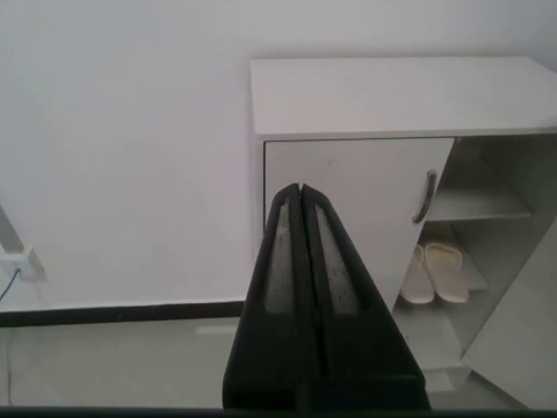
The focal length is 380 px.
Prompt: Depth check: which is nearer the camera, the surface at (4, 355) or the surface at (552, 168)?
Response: surface at (552, 168)

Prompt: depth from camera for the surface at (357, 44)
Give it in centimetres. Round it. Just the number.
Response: 77

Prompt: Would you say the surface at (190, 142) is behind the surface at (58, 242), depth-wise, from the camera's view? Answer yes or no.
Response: no

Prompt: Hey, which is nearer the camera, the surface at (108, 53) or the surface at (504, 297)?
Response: surface at (108, 53)

